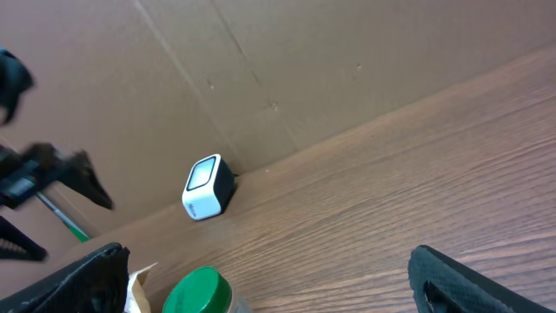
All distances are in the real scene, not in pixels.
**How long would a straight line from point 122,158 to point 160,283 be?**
Estimated: 0.420 m.

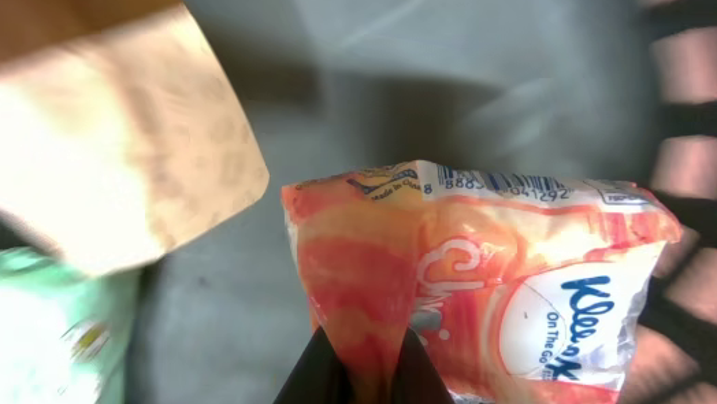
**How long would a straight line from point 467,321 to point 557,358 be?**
Estimated: 0.021 m.

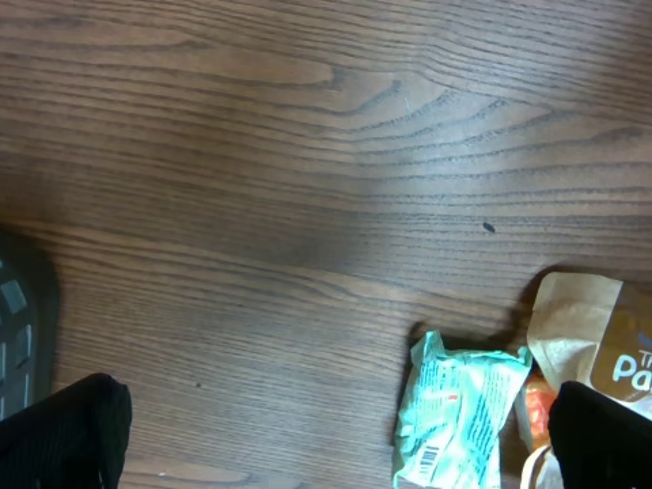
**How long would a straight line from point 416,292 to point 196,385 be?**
Estimated: 0.163 m.

